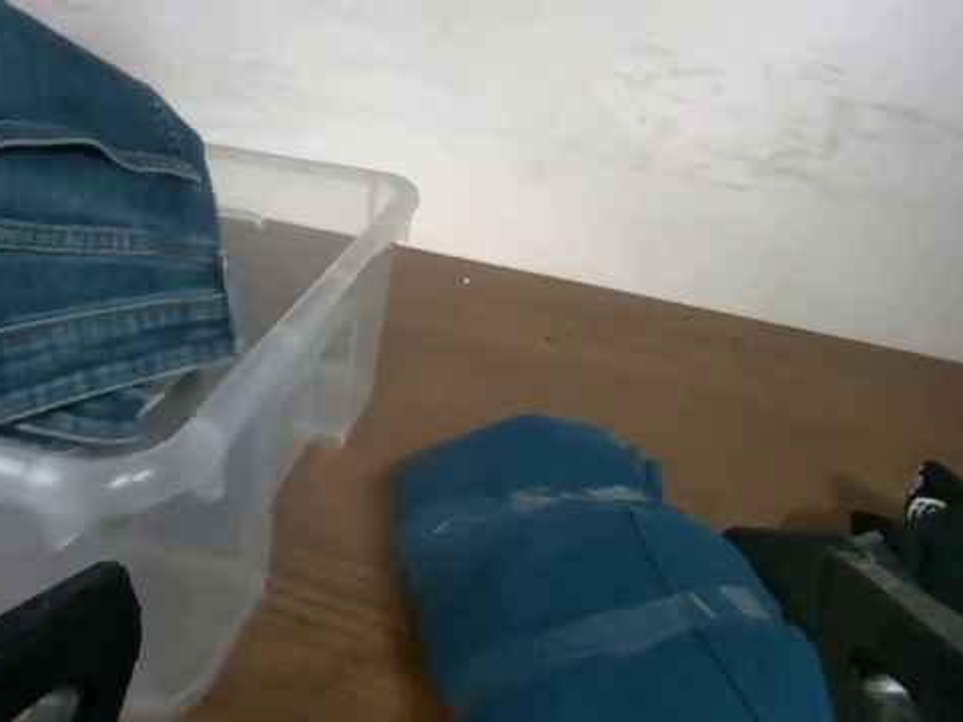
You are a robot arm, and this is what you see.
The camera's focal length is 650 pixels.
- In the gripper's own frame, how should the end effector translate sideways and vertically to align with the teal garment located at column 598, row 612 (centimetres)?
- 5.1 centimetres right, 10.1 centimetres down
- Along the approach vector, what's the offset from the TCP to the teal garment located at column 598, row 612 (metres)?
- 0.095 metres
